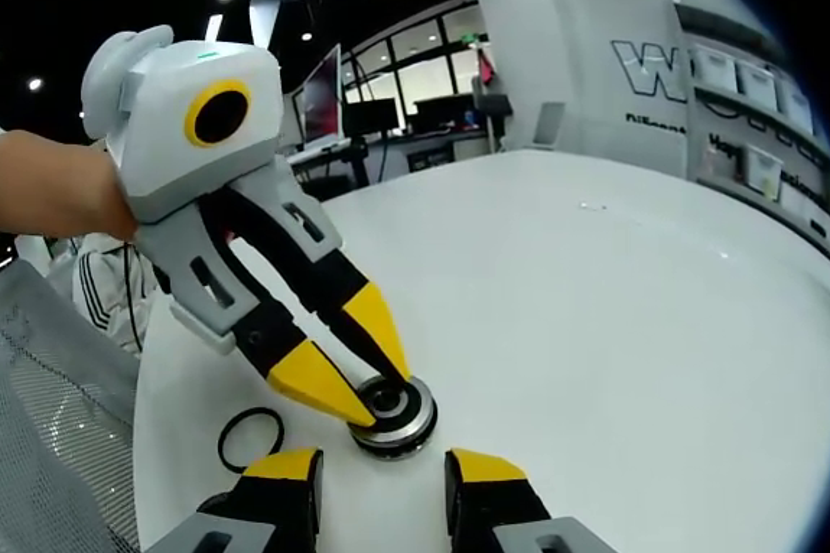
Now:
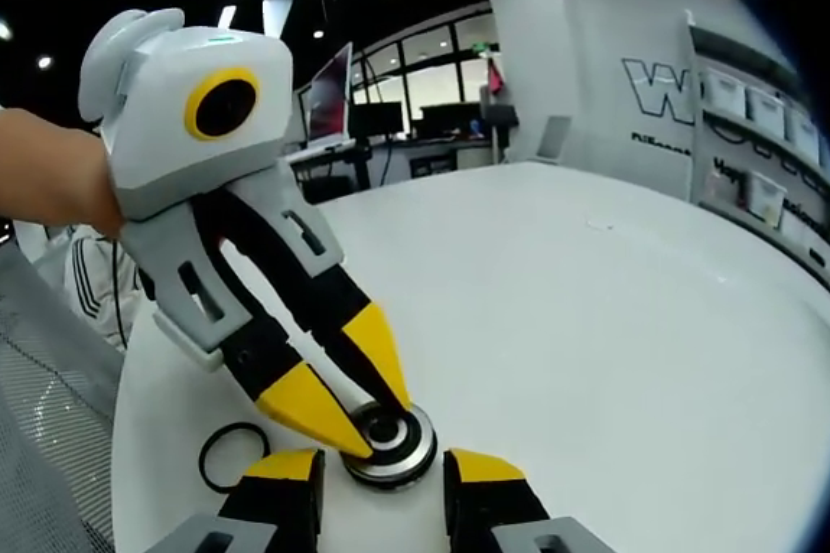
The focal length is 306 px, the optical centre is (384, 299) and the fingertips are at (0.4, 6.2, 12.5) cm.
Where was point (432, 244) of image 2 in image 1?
[430, 234]
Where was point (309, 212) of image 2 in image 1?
[308, 203]
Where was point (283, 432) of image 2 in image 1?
[293, 407]
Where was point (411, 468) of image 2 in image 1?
[413, 433]
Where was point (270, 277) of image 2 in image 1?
[276, 265]
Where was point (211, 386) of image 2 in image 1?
[226, 375]
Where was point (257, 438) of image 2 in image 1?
[272, 421]
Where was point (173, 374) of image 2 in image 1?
[190, 370]
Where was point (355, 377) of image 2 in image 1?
[358, 351]
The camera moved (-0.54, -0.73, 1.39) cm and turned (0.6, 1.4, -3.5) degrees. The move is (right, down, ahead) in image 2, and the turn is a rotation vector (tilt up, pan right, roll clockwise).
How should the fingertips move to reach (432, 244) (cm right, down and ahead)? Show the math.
Match in image 1: (430, 234)
Lens distortion: small
Corrected for the turn = (430, 234) rotated by (-0.6, -1.4, 3.5) degrees = (426, 240)
Shift in x = 426 - 432 = -6 px, too small to triangulate
Depth by eye ≈ 34.2 cm
Right of the camera ≈ 5.4 cm
Down from the camera ≈ -6.3 cm
Offset = (right, down, depth) - fingertips = (5.4, -6.3, 34.2) - (0.4, 6.2, 12.5) = (5.0, -12.5, 21.7) cm
If I closed now, would that point be between the fingertips? no
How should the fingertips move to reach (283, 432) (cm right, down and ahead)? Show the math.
Match in image 1: (293, 407)
Lens distortion: too large to triangulate
Depth by eye ≈ 14.8 cm
Right of the camera ≈ -5.4 cm
Down from the camera ≈ 7.2 cm
Offset = (right, down, depth) - fingertips = (-5.4, 7.2, 14.8) - (0.4, 6.2, 12.5) = (-5.8, 1.0, 2.3) cm
If I closed now, would that point be between the fingertips? no
